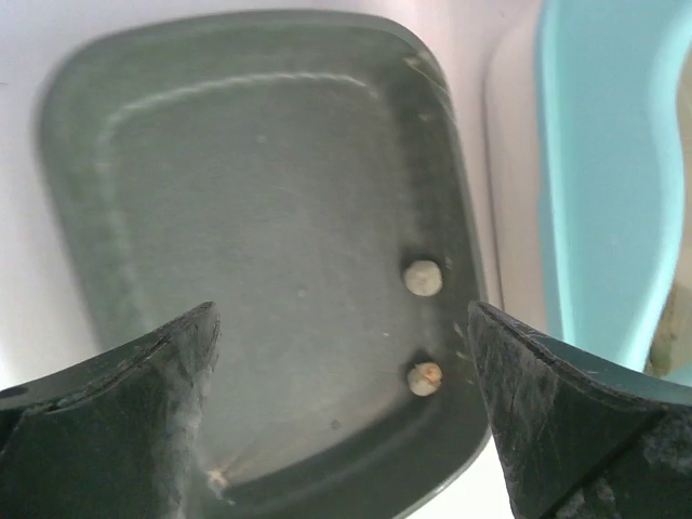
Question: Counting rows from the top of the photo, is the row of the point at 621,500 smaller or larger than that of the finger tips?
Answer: The row number is larger for the point at 621,500.

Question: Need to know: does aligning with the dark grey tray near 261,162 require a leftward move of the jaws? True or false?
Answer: True.

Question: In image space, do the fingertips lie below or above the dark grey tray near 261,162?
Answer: In the image, the fingertips are below the dark grey tray near 261,162.

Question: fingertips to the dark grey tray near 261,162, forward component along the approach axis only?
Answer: 6.7 in from the fingertips.

